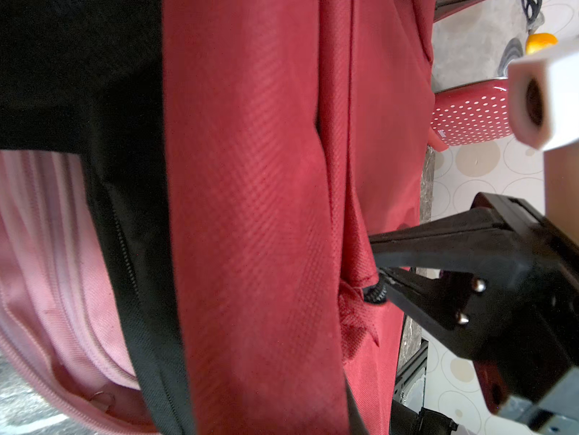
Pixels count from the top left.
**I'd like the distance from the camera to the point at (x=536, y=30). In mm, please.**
384mm.

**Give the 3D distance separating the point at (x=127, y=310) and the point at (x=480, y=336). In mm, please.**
171mm.

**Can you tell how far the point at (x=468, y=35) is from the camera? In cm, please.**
40cm.

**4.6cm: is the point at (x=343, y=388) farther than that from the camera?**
Yes.

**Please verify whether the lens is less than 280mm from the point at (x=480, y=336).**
Yes.

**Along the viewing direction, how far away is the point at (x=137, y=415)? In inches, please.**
6in.

